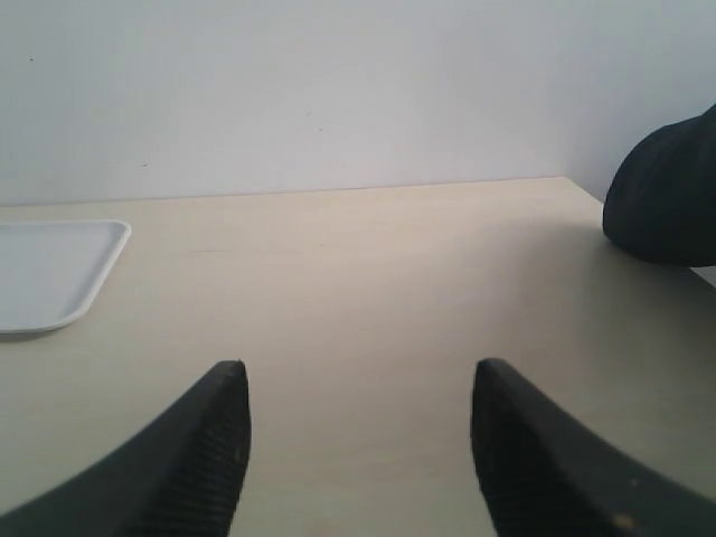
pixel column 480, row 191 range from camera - 0.658 m.
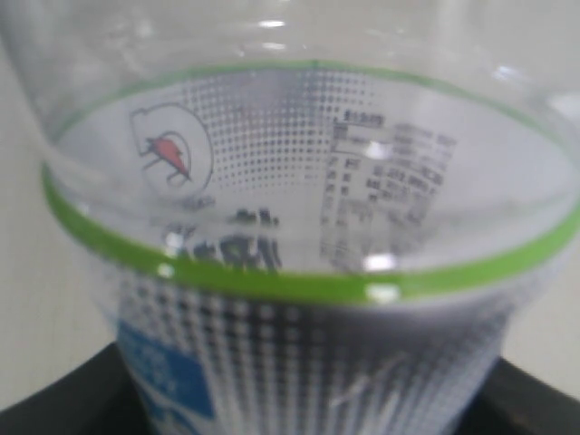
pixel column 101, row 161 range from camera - 0.232 m.
